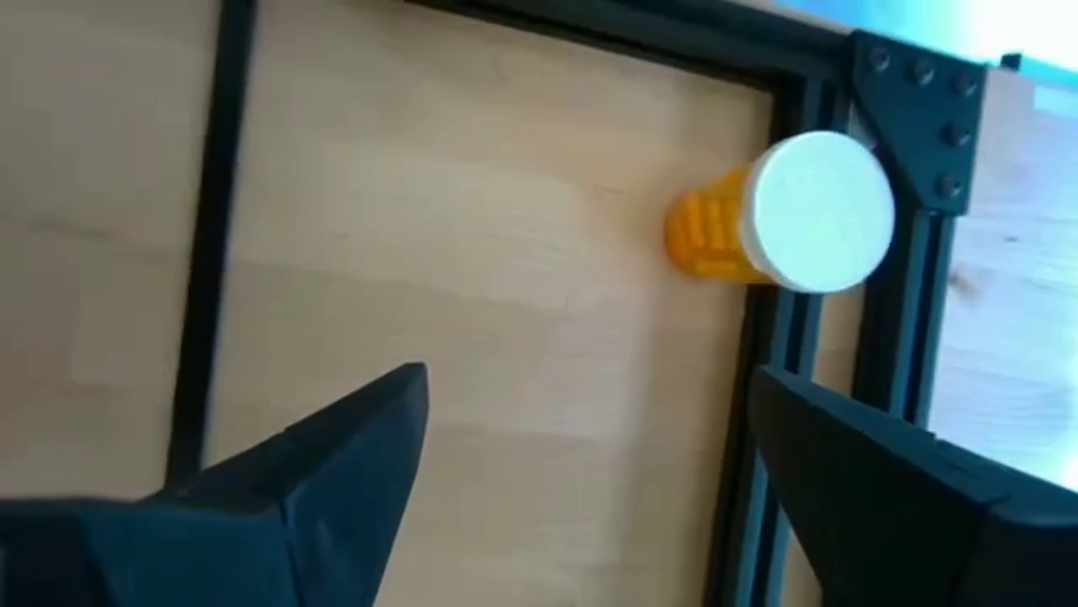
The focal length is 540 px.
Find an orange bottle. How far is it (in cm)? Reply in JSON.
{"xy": [792, 214], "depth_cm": 14.8}
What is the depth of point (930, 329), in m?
0.212
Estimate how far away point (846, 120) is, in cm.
20.4
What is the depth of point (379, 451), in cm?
8.0
